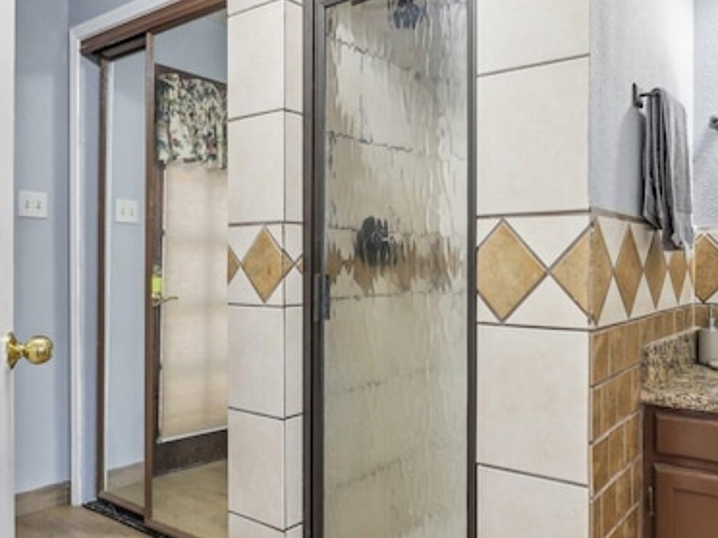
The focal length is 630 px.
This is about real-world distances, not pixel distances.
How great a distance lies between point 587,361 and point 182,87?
2459mm

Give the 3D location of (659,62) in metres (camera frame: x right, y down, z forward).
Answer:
(0.85, -0.59, 1.67)

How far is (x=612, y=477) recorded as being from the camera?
4.58 ft

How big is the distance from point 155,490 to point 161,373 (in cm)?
51

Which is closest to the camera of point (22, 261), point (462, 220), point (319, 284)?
point (462, 220)

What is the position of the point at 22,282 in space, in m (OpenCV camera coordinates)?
(-1.46, 0.06, 3.08)

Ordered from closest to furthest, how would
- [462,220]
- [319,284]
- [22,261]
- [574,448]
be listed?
1. [574,448]
2. [462,220]
3. [319,284]
4. [22,261]

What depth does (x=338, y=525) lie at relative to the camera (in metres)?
1.88

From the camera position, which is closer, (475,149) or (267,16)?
(475,149)

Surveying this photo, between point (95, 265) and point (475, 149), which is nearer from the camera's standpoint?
point (475, 149)

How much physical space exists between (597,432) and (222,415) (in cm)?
243

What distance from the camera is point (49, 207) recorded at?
3.17 metres

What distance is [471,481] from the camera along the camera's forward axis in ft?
5.09

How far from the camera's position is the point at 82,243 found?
3198 millimetres

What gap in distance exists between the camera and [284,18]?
187 centimetres

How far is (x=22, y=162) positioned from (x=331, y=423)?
2035mm

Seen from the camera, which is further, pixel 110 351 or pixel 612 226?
pixel 110 351

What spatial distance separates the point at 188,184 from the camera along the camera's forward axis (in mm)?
3212

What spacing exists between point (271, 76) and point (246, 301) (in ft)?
2.21

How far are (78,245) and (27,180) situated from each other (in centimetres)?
35

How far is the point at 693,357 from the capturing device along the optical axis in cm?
190

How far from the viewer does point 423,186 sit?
5.51 feet

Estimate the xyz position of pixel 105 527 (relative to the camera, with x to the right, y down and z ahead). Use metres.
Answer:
(-1.07, 1.11, 2.95)
